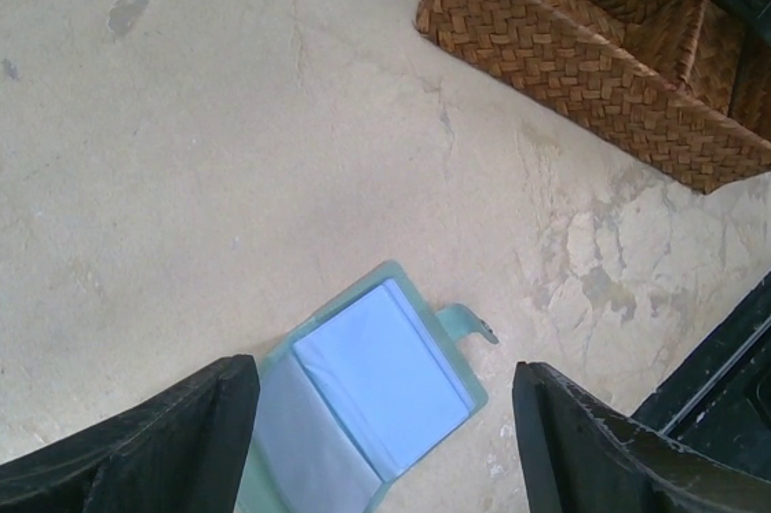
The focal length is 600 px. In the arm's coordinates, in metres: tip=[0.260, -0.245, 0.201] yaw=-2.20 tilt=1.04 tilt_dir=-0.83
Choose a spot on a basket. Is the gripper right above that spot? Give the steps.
Basket: pixel (578, 46)
Going straight down, the gripper lands at: (286, 371)
Error right in the image ≈ 0.148 m
Error up in the image ≈ 0.183 m
Image right, in the arm's axes = (cos(yaw), sin(yaw)) = (cos(-2.20), sin(-2.20)) = (-0.589, -0.808)
Image up, in the arm's axes = (-sin(yaw), cos(yaw)) = (0.808, -0.589)
Move = error right · image right + error up · image up = 0.148 · (-0.589, -0.808) + 0.183 · (0.808, -0.589) = (0.061, -0.227) m
Target = tip + move = (0.260, -0.245) + (0.061, -0.227) = (0.321, -0.472) m
Distance to move = √(0.061² + (-0.227)²) = 0.235 m
Lined up (within 0.02 m)? 0.235 ≥ 0.02, so no
